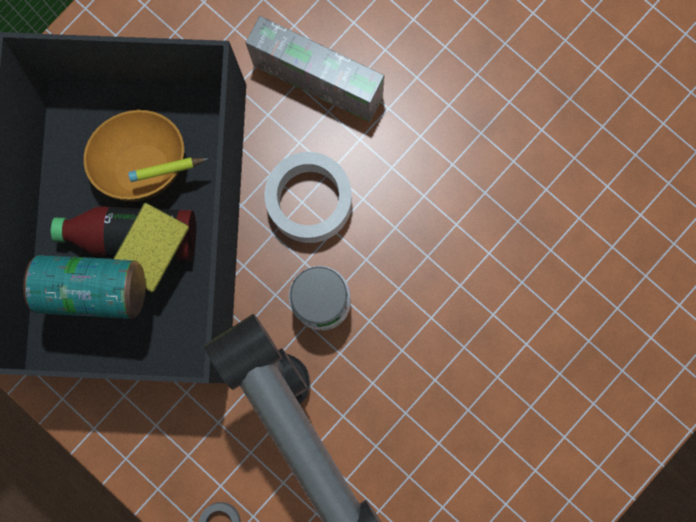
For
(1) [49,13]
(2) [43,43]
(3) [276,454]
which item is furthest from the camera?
(1) [49,13]

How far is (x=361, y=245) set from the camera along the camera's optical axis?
1285 mm

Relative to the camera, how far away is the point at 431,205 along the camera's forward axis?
1290 millimetres

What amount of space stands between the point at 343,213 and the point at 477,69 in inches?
10.35

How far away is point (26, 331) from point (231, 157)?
34.1 cm

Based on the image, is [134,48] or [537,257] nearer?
[134,48]

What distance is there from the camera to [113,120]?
127.6 cm

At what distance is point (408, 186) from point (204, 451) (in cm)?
41.6

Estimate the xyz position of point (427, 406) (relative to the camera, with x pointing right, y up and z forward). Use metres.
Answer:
(0.098, -0.179, 1.260)

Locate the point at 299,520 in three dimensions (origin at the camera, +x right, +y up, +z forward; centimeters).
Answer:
(-5.9, -31.6, 124.7)

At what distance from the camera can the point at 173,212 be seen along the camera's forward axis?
1.24 m

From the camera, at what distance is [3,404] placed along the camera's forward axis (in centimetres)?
215.2

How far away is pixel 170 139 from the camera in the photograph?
1.28 meters

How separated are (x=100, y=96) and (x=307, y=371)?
1.451 feet

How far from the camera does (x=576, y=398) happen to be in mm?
1259

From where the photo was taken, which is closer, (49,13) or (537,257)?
(537,257)

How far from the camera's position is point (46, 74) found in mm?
1286
